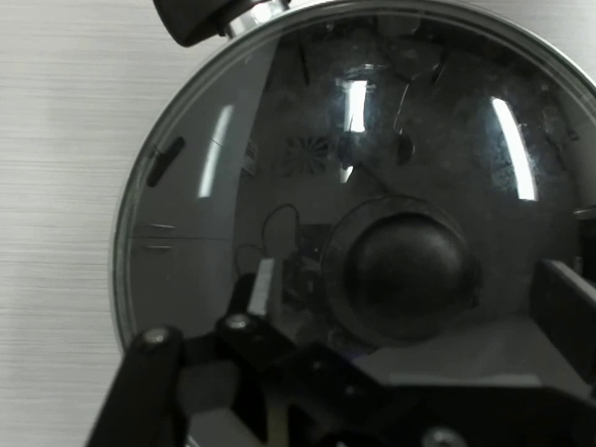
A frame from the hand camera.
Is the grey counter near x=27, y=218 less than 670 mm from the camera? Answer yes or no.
yes
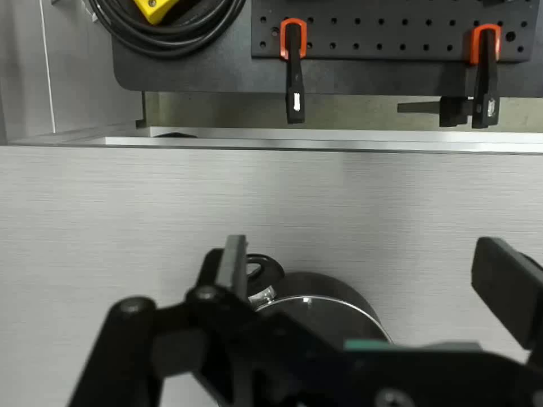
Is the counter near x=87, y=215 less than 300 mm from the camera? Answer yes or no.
no
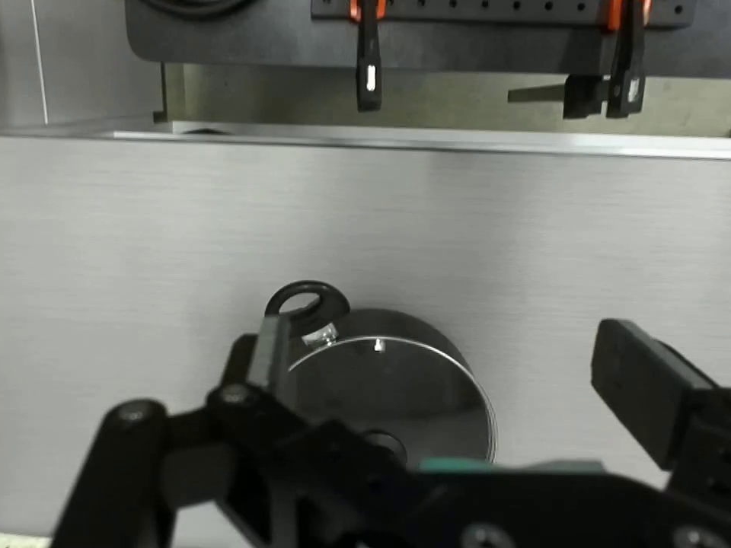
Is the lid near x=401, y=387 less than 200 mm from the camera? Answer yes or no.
no
